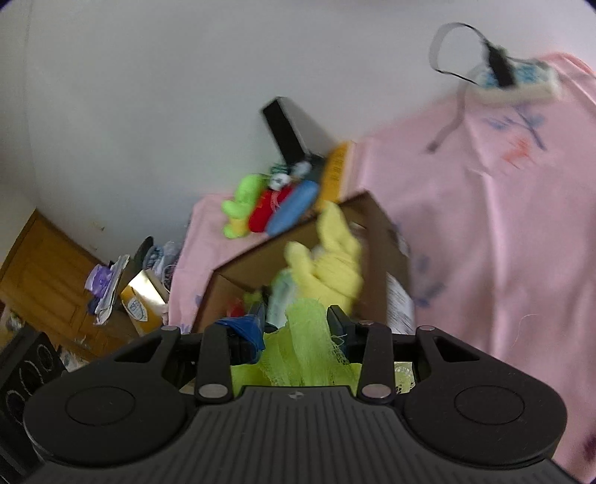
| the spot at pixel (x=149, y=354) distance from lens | 0.074 m |
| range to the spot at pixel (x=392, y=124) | 0.570 m |
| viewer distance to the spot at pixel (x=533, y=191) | 0.246 m |
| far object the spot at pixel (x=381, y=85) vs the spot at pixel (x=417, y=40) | the spot at pixel (x=381, y=85) |
